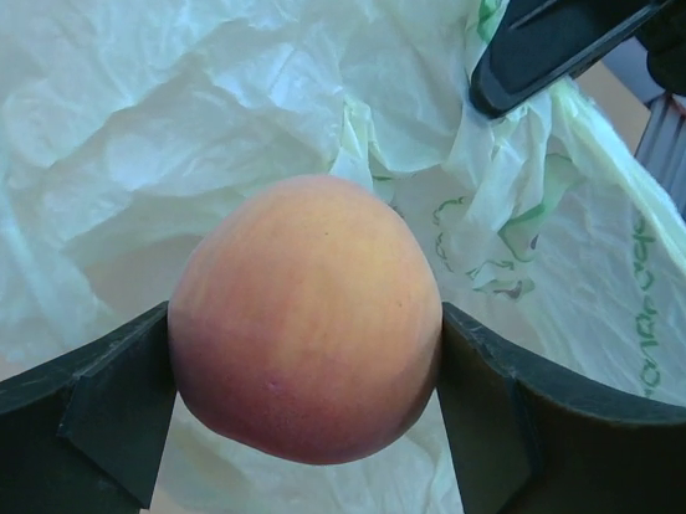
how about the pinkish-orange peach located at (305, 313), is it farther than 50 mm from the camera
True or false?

true

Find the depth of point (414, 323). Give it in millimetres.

Close to 120 mm.

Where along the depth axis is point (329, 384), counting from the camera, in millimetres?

Looks like 108 mm.

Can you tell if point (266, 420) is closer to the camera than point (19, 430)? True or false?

false

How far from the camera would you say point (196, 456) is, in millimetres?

Looks like 321 mm.

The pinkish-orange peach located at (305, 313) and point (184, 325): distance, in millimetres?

My estimate is 32 mm.

